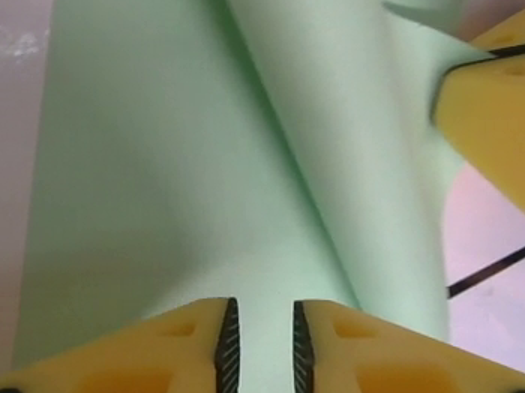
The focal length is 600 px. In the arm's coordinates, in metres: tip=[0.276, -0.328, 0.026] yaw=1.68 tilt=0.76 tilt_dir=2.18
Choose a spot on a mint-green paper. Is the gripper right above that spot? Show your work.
Mint-green paper: pixel (239, 144)
Going straight down, the gripper lands at: (206, 291)
Gap right in the image: about 0.008 m
Gap up in the image: about 0.025 m
Image right, in the arm's axes = (cos(yaw), sin(yaw)) = (cos(1.68), sin(1.68)) = (-0.109, 0.994)
Image up, in the arm's axes = (-sin(yaw), cos(yaw)) = (-0.994, -0.109)
Move = gap right * image right + gap up * image up = 0.008 * (-0.109, 0.994) + 0.025 * (-0.994, -0.109) = (-0.026, 0.005) m
Goal = tip + move = (0.276, -0.328) + (-0.026, 0.005) = (0.250, -0.323) m
Distance to move = sqrt((-0.026)^2 + 0.005^2) = 0.026 m
Lined up (within 0.02 m)? 0.026 >= 0.02, so no
